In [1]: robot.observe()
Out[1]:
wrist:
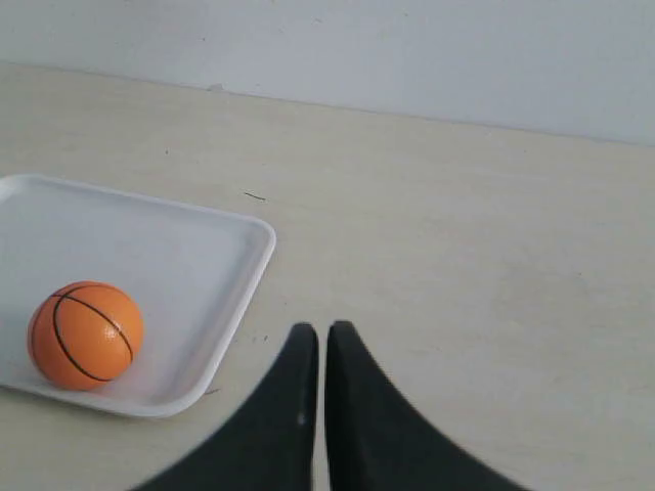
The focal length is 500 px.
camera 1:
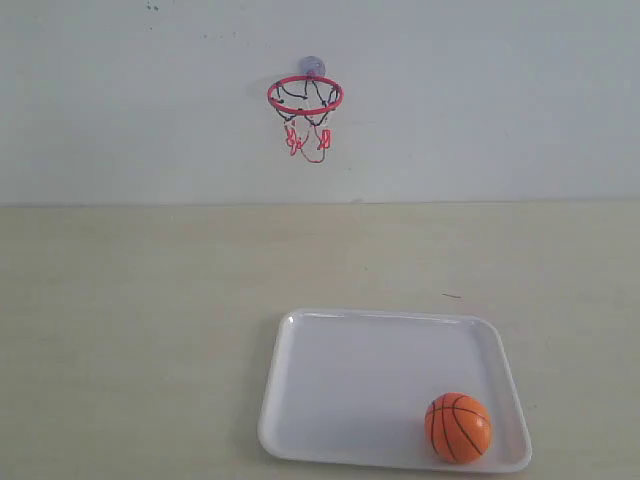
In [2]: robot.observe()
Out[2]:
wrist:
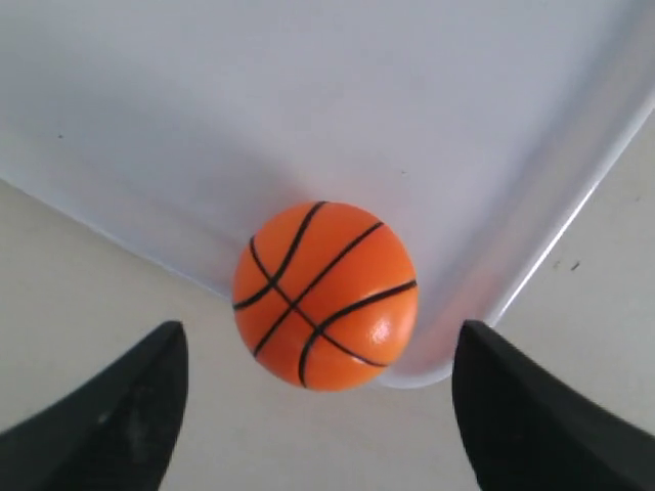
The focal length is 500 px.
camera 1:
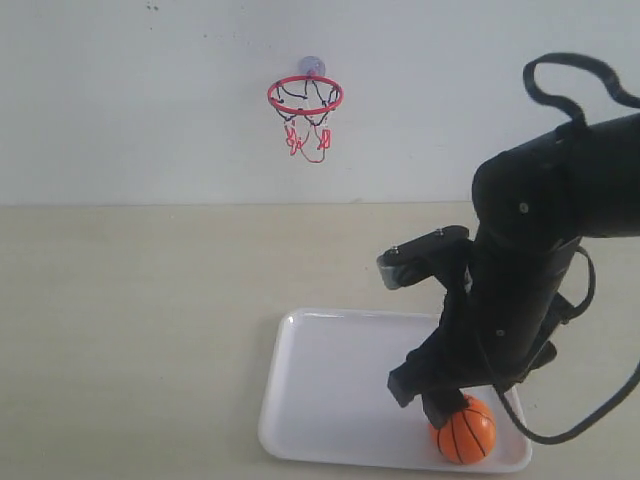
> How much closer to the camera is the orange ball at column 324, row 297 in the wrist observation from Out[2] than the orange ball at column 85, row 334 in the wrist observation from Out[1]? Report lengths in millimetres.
133 millimeters
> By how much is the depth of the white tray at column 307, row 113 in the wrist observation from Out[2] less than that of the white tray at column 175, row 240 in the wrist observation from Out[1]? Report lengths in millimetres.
232 millimeters
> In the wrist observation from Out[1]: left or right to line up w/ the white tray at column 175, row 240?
left
